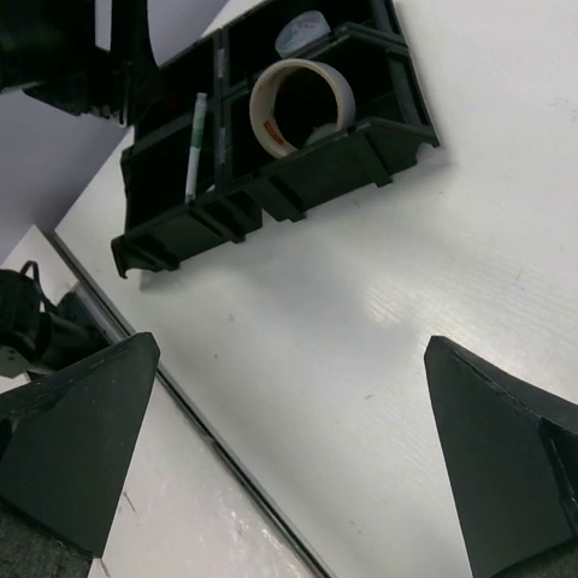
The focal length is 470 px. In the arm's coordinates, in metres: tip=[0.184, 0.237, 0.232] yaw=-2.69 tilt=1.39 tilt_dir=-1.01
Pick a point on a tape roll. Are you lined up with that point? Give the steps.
Tape roll: pixel (267, 133)
Spot straight below the gripper: (460, 446)
Error right in the image ≈ -0.116 m
Error up in the image ≈ 0.272 m
Image right, in the arm's axes = (cos(yaw), sin(yaw)) = (cos(-2.69), sin(-2.69)) = (-0.900, -0.436)
Image up, in the arm's axes = (-sin(yaw), cos(yaw)) = (0.436, -0.900)
Move = error right × image right + error up × image up = -0.116 × (-0.900, -0.436) + 0.272 × (0.436, -0.900) = (0.223, -0.194) m
Target = tip + move = (0.184, 0.237) + (0.223, -0.194) = (0.407, 0.043) m
Length of the move = √(0.223² + (-0.194)²) = 0.296 m
Lined up (within 0.02 m)? 0.296 ≥ 0.02, so no
